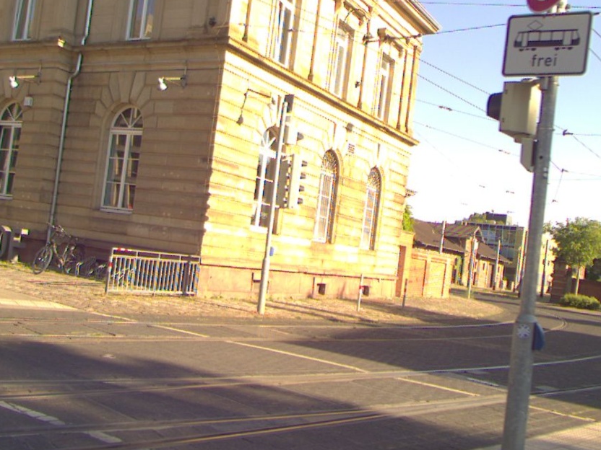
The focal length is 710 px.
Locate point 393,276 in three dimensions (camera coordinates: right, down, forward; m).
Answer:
(3.46, 1.87, 26.87)

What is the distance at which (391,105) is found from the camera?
84.4 ft

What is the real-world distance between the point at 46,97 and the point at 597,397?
15.5 metres

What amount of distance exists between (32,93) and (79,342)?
41.2 feet

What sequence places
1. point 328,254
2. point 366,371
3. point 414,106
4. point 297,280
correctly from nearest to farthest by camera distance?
point 366,371, point 297,280, point 328,254, point 414,106

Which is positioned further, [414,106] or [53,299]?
[414,106]

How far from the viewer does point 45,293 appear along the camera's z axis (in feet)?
44.1

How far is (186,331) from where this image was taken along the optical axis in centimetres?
1119

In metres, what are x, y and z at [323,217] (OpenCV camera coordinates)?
(0.72, -0.22, 22.31)

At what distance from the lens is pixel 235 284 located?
17986 mm

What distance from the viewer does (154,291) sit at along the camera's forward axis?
1685cm

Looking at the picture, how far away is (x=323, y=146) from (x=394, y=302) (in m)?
7.21

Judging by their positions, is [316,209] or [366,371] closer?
[366,371]

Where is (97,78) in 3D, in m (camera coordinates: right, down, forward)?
(-5.44, -3.78, 18.94)

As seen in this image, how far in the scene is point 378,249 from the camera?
1009 inches

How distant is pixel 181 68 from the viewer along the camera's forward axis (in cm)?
1756

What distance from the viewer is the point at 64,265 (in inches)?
689

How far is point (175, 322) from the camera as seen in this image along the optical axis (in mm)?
12249

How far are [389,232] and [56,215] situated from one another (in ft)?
40.0

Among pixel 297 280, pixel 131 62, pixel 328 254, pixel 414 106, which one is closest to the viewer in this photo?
pixel 131 62

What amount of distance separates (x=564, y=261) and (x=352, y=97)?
135ft

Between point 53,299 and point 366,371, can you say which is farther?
point 53,299

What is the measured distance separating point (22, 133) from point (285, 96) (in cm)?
735
